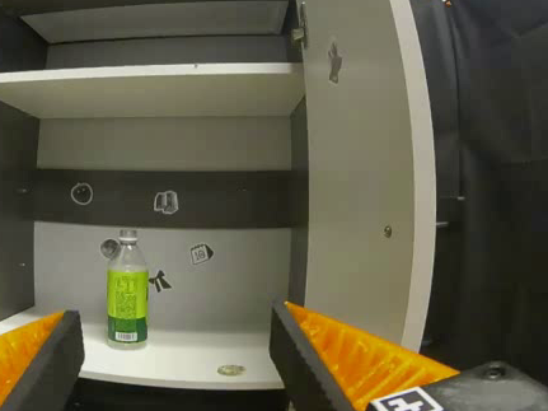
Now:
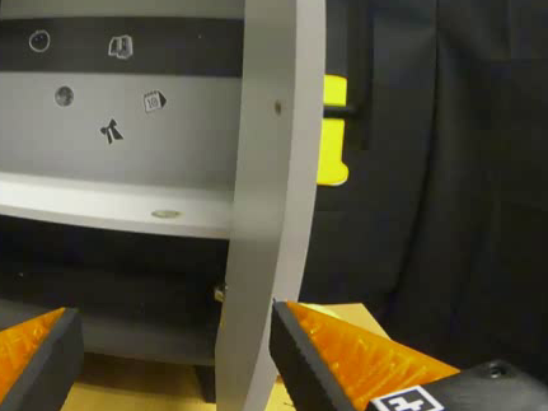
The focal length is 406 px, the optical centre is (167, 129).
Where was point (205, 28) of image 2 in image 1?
[249, 182]
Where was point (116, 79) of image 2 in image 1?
[162, 233]
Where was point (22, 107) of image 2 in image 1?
[67, 259]
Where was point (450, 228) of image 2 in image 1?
[479, 325]
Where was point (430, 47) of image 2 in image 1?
[454, 154]
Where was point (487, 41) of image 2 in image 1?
[509, 143]
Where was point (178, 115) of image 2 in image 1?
[226, 267]
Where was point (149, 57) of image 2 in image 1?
[194, 212]
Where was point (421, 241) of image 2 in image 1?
[451, 339]
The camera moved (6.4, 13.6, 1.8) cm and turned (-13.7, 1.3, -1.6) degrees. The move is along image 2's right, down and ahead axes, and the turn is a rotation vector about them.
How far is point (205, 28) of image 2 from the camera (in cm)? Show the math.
Same point in image 1: (249, 182)
Lens distortion: too large to triangulate
Depth by eye ≈ 68.5 cm
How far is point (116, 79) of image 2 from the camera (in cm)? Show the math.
Same point in image 1: (162, 233)
Lens distortion: too large to triangulate
Depth by eye ≈ 70.6 cm
